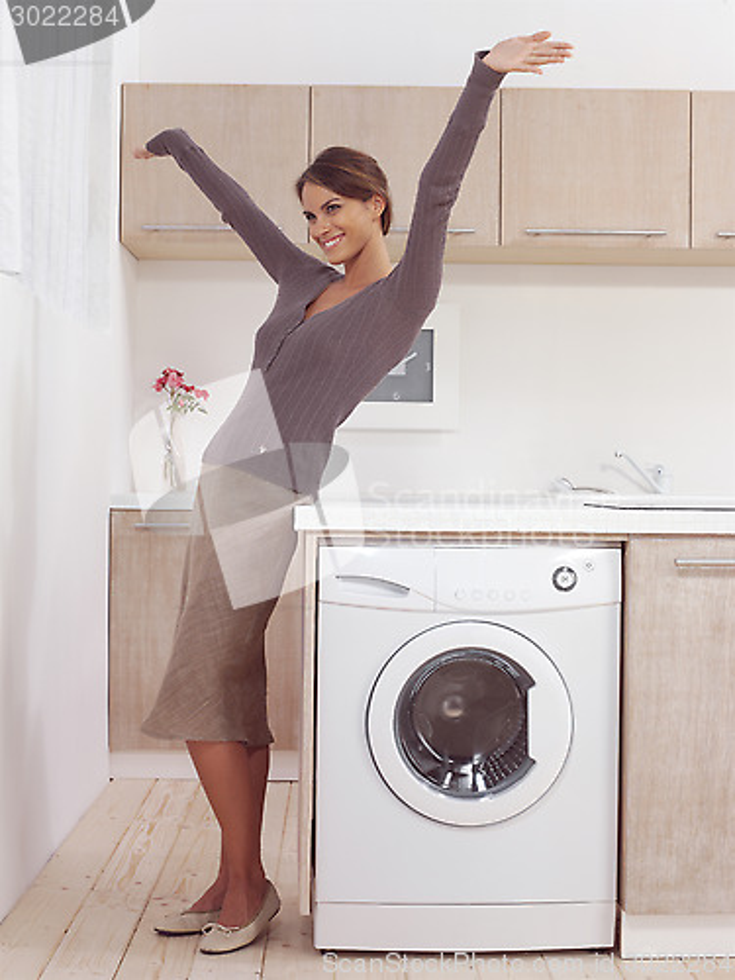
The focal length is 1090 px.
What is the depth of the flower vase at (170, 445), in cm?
341.4
